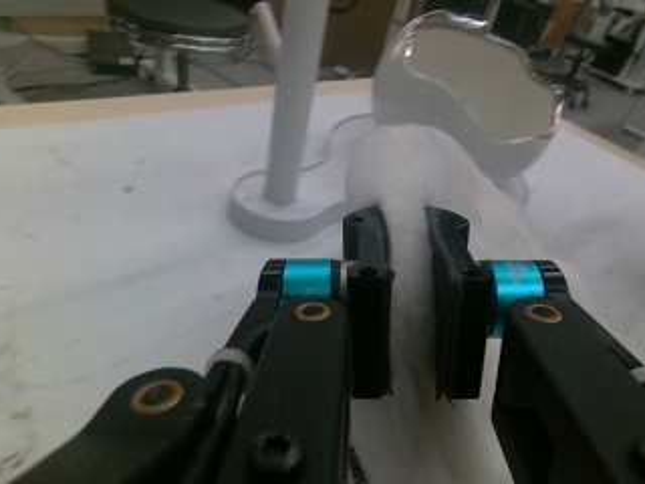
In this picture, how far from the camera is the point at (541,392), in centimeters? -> 5.9 cm
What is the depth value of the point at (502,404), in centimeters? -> 7.6 cm
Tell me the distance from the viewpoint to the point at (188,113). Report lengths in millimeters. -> 367 mm
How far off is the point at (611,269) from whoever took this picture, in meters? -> 0.302 m
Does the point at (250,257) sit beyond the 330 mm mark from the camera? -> no
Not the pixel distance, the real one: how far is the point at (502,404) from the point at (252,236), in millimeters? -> 200 mm
